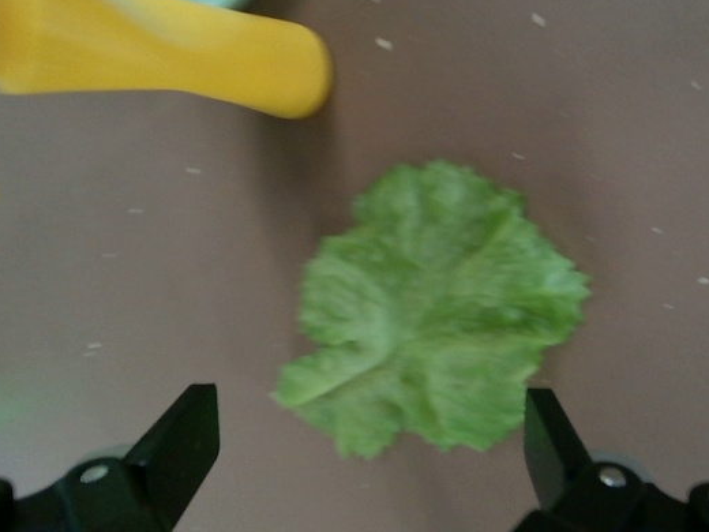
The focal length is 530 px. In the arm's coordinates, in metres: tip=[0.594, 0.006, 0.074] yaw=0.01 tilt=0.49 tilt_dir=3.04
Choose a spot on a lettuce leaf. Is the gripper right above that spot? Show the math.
Lettuce leaf: pixel (436, 303)
Spot straight below the gripper: (458, 338)
Error right in the image ≈ -0.010 m
Error up in the image ≈ 0.014 m
Image right, in the arm's axes = (cos(yaw), sin(yaw)) = (cos(0.01), sin(0.01)) = (1.000, 0.010)
Image up, in the arm's axes = (-sin(yaw), cos(yaw)) = (-0.010, 1.000)
Move = error right · image right + error up · image up = -0.010 · (1.000, 0.010) + 0.014 · (-0.010, 1.000) = (-0.010, 0.014) m
New position = tip + move = (0.594, 0.006) + (-0.010, 0.014) = (0.584, 0.020) m
Length of the move = √((-0.010)² + 0.014²) = 0.017 m
Lined up (within 0.02 m)? 0.017 < 0.02, so yes
